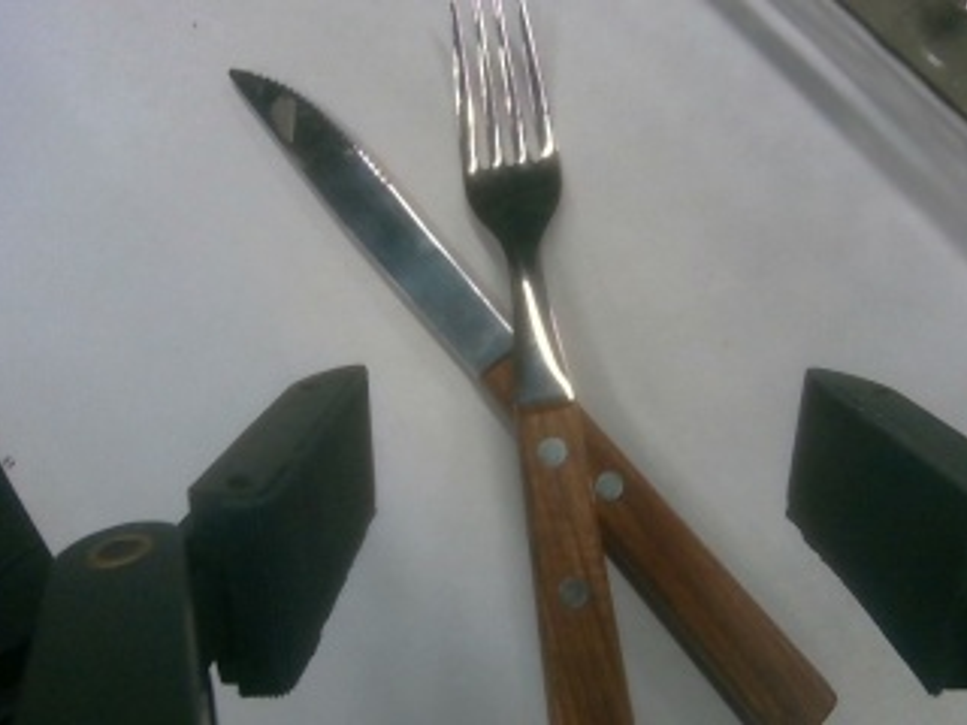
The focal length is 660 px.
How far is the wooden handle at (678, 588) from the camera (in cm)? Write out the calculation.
Physical size ~ 1.7 cm
Endpoints: (654, 610), (715, 556)
Apparent size = sqrt((715 - 654)**2 + (610 - 556)**2) = 81 px
Depth = focal length * physical size / apparent size = 660 * 1.7 / 81 = 13.9 cm
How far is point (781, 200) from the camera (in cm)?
16.1
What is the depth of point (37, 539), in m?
0.154
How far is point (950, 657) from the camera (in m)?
0.070
